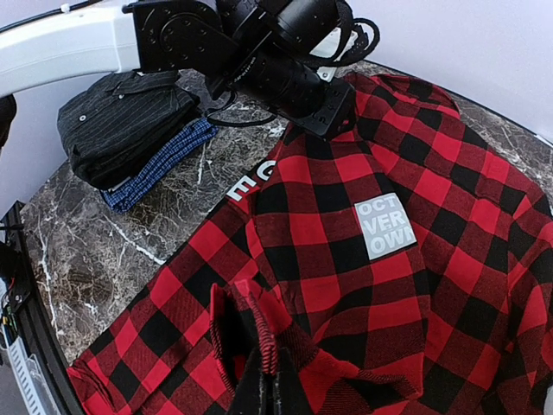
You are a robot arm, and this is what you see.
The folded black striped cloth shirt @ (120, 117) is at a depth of 0.406 meters.
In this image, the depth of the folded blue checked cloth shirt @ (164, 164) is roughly 0.437 meters.
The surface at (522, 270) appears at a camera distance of 0.235 meters.
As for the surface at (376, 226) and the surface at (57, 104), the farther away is the surface at (57, 104).
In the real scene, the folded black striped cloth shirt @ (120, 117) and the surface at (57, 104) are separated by 0.292 meters, point to point.
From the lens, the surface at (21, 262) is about 0.411 meters away.
